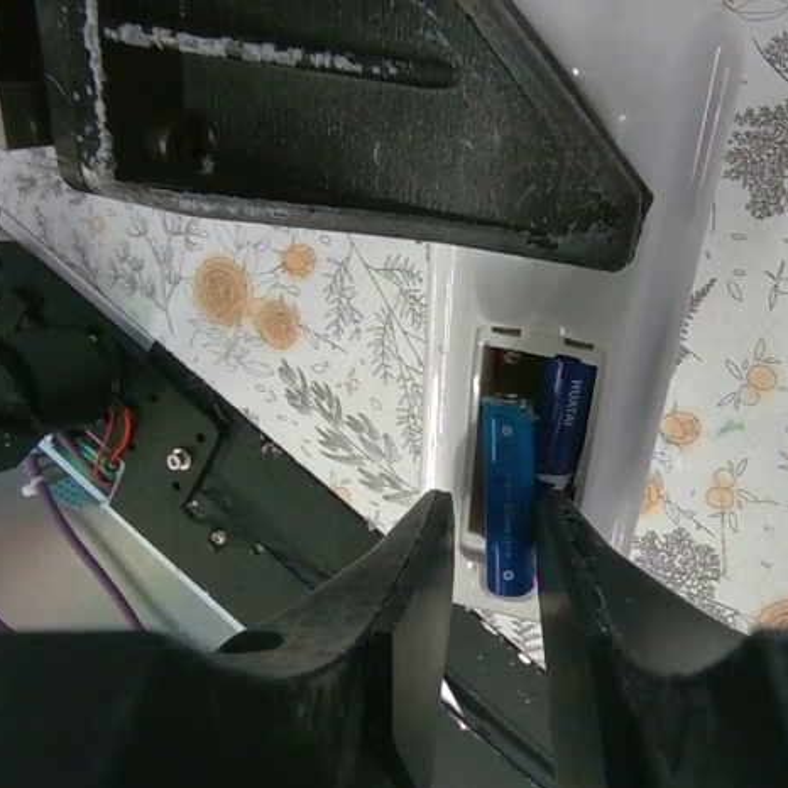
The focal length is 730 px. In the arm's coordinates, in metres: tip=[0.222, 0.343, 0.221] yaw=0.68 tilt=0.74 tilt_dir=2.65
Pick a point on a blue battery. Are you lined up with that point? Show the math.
Blue battery: at (508, 423)
Going straight down, the gripper lands at: (493, 503)
Error right in the image: about 0.006 m
Error up in the image: about 0.018 m
Image right, in the arm's axes = (cos(yaw), sin(yaw)) = (cos(0.68), sin(0.68)) = (0.778, 0.629)
Image up, in the arm's axes = (-sin(yaw), cos(yaw)) = (-0.629, 0.778)
Move = error right * image right + error up * image up = 0.006 * (0.778, 0.629) + 0.018 * (-0.629, 0.778) = (-0.007, 0.018) m
Target = tip + move = (0.222, 0.343) + (-0.007, 0.018) = (0.215, 0.361) m
Length of the move = sqrt((-0.007)^2 + 0.018^2) = 0.019 m
Lined up (within 0.02 m)? 0.019 < 0.02, so yes
